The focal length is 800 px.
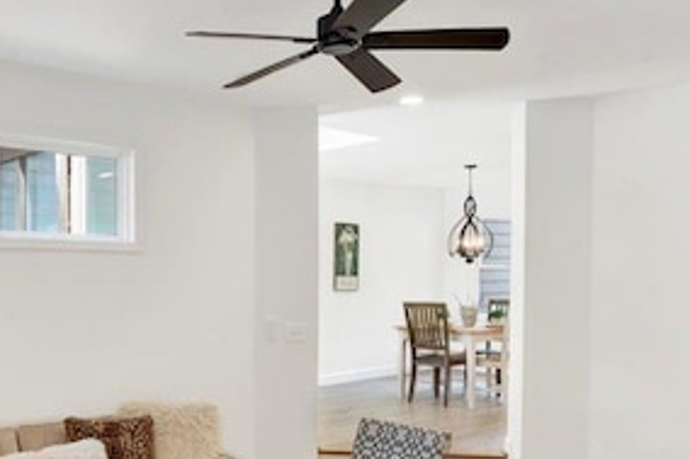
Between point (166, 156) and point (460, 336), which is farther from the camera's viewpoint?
point (460, 336)

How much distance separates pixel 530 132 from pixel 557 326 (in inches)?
50.8

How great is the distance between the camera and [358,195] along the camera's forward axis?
10.3m

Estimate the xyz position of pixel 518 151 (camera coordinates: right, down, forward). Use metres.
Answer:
(1.15, -0.51, 6.00)

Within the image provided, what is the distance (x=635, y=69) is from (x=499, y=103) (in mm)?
957

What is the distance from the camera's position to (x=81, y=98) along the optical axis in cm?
455

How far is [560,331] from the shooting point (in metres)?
5.58

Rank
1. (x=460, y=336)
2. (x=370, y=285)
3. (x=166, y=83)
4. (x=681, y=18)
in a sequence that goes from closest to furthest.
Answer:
(x=681, y=18), (x=166, y=83), (x=460, y=336), (x=370, y=285)

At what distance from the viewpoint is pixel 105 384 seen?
4.49 meters

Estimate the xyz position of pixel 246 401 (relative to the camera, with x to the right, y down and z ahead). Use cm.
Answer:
(-67, 117, 529)

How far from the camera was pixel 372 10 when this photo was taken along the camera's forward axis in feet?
9.11

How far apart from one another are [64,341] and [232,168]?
1.69 m

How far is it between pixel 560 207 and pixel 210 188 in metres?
2.29

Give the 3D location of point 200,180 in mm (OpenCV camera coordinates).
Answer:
(-946, -313, 5168)

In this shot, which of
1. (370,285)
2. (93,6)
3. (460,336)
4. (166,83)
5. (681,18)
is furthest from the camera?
(370,285)

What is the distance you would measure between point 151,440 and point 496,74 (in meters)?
2.81

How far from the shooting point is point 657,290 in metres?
5.36

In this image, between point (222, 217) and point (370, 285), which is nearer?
point (222, 217)

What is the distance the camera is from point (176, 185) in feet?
16.5

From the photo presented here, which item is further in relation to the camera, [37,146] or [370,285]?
[370,285]

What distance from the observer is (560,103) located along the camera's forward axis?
5.67 m

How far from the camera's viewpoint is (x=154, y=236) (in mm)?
4853

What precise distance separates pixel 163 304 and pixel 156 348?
28 centimetres
